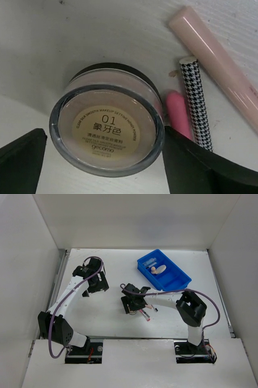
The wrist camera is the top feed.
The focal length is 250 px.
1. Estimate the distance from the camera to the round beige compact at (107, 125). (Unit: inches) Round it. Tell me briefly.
Estimated at 5 inches.
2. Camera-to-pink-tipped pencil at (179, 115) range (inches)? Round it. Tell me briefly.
That's 6 inches.
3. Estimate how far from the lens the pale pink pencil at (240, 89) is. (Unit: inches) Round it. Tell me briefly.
Around 5 inches.
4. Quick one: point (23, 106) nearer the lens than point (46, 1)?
No.
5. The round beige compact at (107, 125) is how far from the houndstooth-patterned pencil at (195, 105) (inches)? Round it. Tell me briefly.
Straight line: 2 inches.
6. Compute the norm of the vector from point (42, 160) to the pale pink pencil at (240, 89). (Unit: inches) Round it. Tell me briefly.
It comes to 5 inches.
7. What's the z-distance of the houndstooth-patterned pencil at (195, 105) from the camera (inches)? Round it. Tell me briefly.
It's 6 inches away.
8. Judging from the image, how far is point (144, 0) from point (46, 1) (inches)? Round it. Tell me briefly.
Around 2 inches.
